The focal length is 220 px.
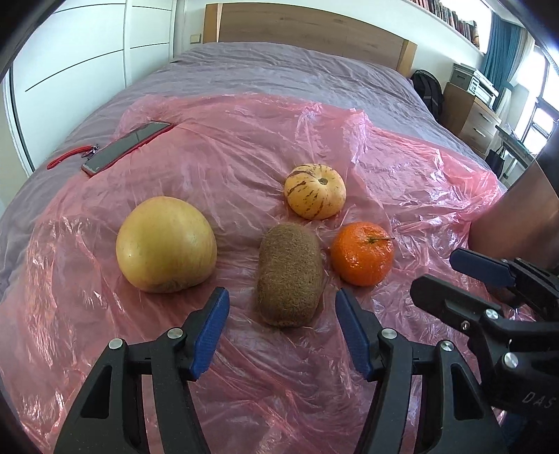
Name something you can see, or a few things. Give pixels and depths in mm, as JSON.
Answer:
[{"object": "orange mandarin", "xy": [362, 254], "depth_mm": 134}, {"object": "pink plastic sheet", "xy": [245, 147], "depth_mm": 218}, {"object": "striped yellow fruit", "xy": [315, 191], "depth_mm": 167}, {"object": "brown kiwi", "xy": [289, 274], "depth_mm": 124}, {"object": "bed", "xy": [280, 70], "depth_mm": 667}, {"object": "big yellow apple", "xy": [166, 244], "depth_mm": 104}]

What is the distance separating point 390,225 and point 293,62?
1.083 meters

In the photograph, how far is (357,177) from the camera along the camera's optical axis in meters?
0.195

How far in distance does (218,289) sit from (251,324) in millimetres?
32

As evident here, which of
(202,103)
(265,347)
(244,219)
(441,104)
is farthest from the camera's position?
(441,104)

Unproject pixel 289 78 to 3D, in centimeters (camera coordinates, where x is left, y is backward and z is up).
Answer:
(-3.0, -55.0, 50.1)

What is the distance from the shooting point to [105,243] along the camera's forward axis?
0.128 m

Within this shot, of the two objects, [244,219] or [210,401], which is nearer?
[210,401]

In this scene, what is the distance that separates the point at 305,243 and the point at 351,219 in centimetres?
6.0

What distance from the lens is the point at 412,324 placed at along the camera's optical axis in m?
0.124

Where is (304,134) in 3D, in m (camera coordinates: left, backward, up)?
(-0.028, -0.234, 0.120)

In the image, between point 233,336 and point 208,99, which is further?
point 208,99

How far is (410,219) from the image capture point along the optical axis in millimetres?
184

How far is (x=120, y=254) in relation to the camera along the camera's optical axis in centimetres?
10.2

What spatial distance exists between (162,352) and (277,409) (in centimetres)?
6.8

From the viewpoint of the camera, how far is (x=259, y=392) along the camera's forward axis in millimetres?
94

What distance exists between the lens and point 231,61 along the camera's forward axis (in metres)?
0.751

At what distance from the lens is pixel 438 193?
0.215 m
